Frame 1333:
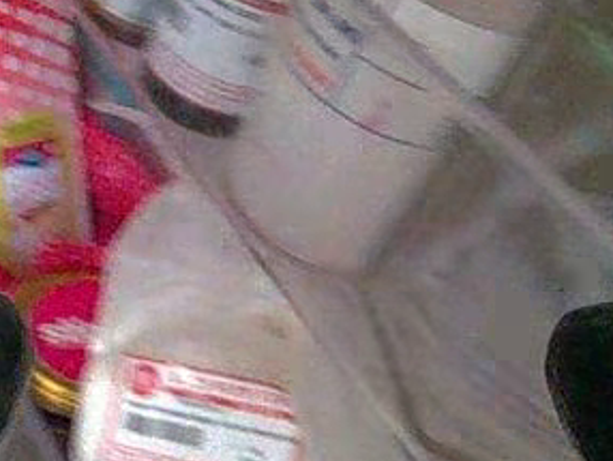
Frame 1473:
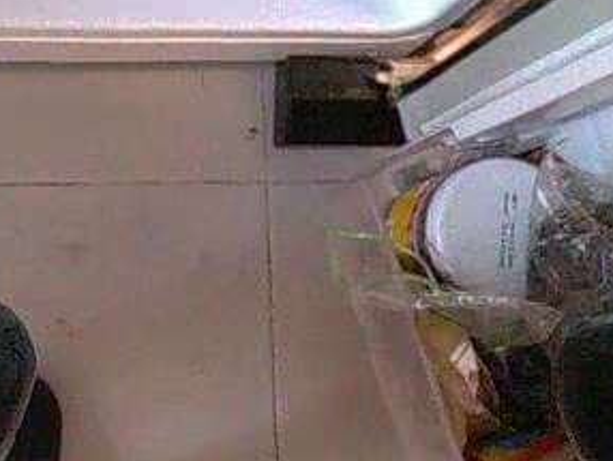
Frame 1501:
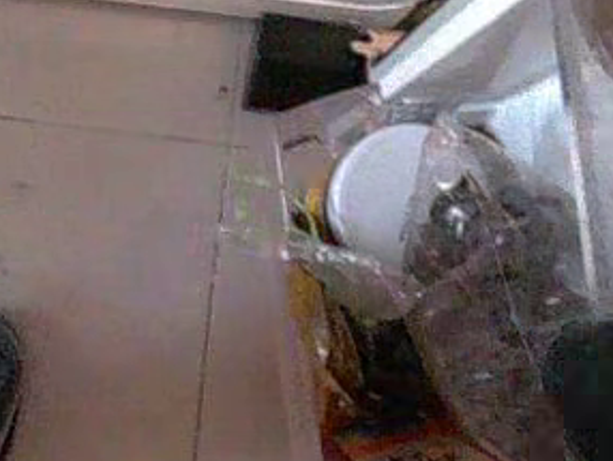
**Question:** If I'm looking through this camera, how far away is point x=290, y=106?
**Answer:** About 57.6 cm.

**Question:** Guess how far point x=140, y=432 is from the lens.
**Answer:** Looks like 59.2 cm.

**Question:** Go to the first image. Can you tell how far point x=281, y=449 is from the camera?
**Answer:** The depth is 26.6 cm.

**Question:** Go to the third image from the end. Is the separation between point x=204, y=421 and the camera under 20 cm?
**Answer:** Nope

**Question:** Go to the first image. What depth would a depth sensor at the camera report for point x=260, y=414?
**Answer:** Looks like 26.9 cm.

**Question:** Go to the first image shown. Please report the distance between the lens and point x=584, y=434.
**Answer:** 9.8 cm from the camera.

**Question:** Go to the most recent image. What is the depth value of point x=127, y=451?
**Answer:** It's 59.1 cm away.

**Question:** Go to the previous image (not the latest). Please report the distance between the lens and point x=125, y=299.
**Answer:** The depth is 61.0 cm.

